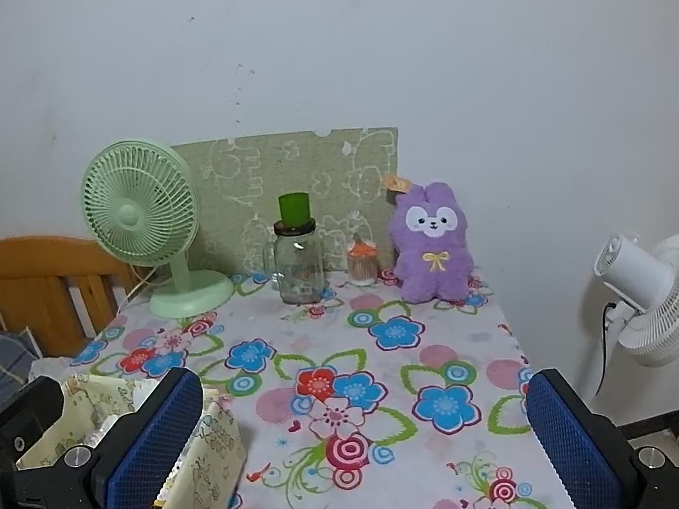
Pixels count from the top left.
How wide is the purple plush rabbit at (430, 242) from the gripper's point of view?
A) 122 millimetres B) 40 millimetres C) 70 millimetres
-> A) 122 millimetres
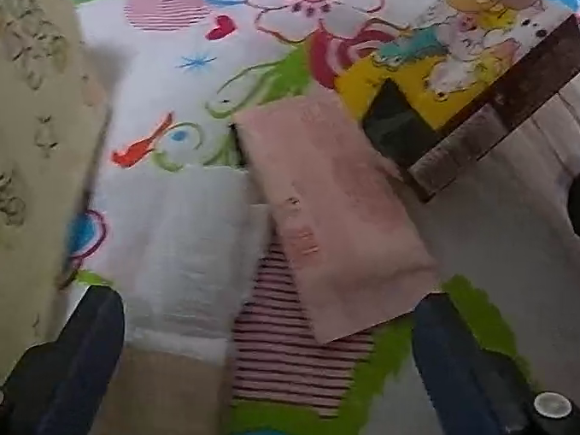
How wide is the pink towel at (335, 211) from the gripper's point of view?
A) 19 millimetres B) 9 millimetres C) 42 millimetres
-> C) 42 millimetres
